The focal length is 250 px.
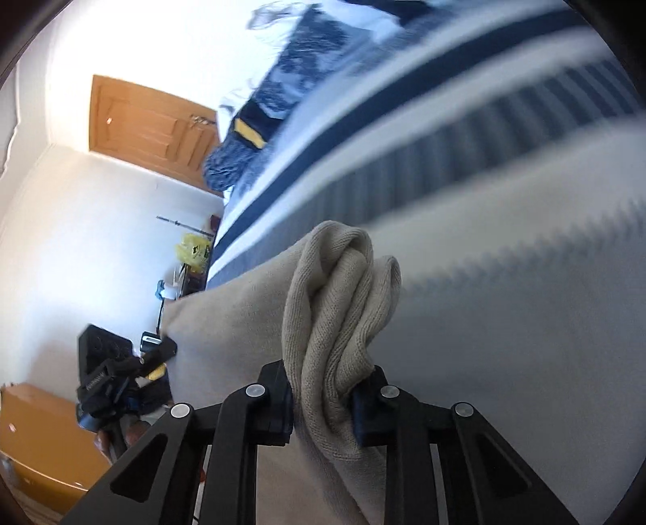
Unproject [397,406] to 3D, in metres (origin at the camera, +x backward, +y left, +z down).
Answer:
(-0.069, -0.025, 0.041)

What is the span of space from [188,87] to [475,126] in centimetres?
206.3

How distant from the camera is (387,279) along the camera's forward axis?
9.2 cm

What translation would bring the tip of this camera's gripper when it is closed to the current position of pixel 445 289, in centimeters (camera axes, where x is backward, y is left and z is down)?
(-3.5, -9.1, -2.9)

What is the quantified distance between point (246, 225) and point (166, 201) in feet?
6.992

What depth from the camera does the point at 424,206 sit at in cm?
19.7

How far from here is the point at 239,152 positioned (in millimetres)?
845

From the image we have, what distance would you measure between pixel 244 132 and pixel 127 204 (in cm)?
192.1

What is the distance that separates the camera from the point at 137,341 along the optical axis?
5.443ft

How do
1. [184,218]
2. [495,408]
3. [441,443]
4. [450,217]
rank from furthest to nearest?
[184,218], [450,217], [495,408], [441,443]

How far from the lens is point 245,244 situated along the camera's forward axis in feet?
1.918

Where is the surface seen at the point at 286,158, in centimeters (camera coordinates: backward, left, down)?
(-53.5, 7.3, -28.1)

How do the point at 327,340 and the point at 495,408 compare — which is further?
the point at 495,408

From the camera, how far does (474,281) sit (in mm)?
146

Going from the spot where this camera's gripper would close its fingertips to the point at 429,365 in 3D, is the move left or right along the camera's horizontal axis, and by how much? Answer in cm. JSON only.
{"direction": "right", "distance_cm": 7.8}

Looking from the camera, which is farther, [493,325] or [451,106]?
[451,106]

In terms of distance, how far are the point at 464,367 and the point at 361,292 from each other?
0.345 ft

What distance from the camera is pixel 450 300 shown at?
0.158 m

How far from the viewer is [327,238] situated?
95 millimetres

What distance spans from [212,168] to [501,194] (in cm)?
106.9

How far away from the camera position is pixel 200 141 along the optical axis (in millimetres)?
1833

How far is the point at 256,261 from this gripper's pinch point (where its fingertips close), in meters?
0.377

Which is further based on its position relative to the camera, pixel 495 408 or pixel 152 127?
pixel 152 127

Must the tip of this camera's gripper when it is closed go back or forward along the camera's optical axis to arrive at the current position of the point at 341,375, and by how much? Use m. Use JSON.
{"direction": "back", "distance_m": 0.048}

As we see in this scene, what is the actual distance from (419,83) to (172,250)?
7.830ft

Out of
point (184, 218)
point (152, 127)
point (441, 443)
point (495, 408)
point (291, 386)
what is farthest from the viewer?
point (184, 218)

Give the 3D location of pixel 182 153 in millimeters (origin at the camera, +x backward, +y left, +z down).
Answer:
(-1932, 1316, -1216)
